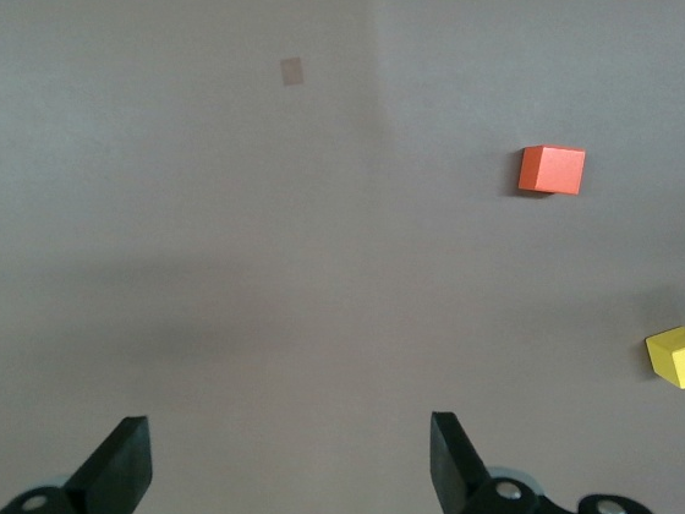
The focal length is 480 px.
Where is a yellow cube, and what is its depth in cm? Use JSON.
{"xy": [679, 356], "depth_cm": 54.8}
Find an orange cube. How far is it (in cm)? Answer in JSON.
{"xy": [552, 170], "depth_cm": 51.4}
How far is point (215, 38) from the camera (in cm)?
53.7
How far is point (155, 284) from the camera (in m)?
0.580
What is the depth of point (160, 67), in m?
0.542
